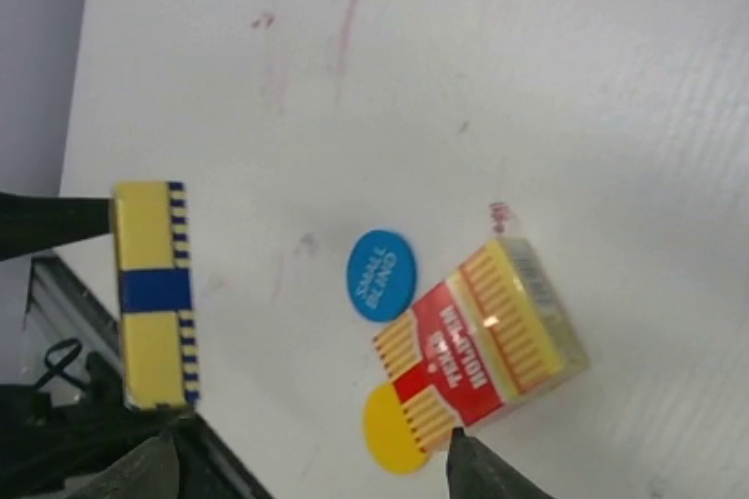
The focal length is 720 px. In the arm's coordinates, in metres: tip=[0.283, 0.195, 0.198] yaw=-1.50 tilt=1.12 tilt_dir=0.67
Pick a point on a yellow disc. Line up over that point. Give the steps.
Yellow disc: pixel (388, 435)
Going straight down, the gripper lands at: (698, 392)
Offset right in the picture ≈ -0.165 m
Offset up in the picture ≈ -0.032 m
Picture right, in the arm's axes = (cos(yaw), sin(yaw)) = (cos(-1.50), sin(-1.50)) = (0.071, -0.997)
Picture up, in the arm's axes = (-sin(yaw), cos(yaw)) = (0.997, 0.071)
Move = offset right × picture right + offset up × picture up = -0.165 × (0.071, -0.997) + (-0.032) × (0.997, 0.071) = (-0.044, 0.162) m
Target = tip + move = (0.283, 0.195) + (-0.044, 0.162) = (0.239, 0.357) m
Length of the move = √((-0.044)² + 0.162²) = 0.168 m
Lined up before moving (within 0.02 m)? 0.168 ≥ 0.02, so no
